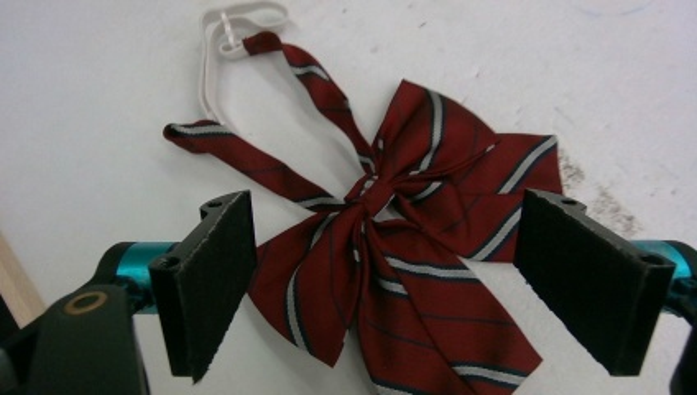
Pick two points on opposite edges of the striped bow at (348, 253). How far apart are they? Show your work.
Physical size ≈ 12.9 cm
Edge pixels: (311, 352), (413, 85)
Size in pixels = sqrt((413 - 311)^2 + (352 - 85)^2) = 286 px
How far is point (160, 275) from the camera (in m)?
0.06
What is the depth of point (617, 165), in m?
0.17
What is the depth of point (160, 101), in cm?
17.8
